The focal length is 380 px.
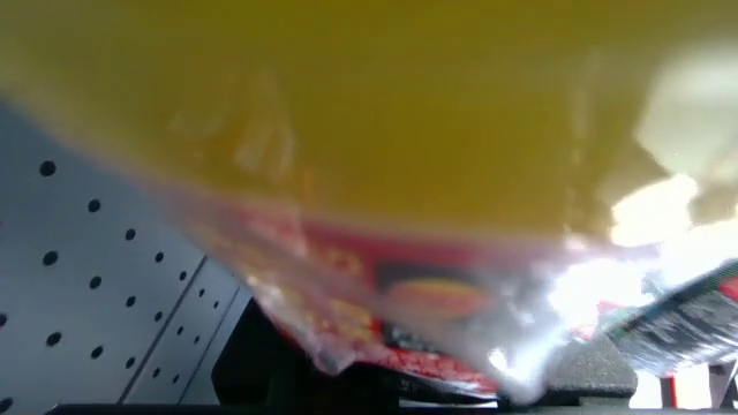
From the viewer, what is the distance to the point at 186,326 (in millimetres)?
229

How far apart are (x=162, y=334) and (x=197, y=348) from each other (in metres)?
0.038

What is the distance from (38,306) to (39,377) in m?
0.031

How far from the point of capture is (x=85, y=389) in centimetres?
17.6

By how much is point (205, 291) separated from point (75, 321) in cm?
8.1

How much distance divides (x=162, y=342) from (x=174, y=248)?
5.5cm

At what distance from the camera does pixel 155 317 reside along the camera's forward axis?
0.205 m

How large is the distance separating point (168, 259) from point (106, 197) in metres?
0.054

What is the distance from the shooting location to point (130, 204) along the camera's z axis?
0.173 metres

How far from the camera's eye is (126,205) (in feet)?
0.562

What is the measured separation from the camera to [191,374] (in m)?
0.246

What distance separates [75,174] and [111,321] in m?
0.073

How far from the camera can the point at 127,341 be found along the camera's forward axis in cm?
19.2

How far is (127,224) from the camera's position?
17.5cm

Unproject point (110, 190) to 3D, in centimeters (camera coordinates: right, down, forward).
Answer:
(-10.9, -0.9, 16.2)

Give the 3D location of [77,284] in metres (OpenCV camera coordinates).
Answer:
(-0.121, 0.030, 0.160)

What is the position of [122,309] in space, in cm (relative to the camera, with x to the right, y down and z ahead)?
(-11.8, 4.7, 18.5)

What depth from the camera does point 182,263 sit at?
0.216 meters
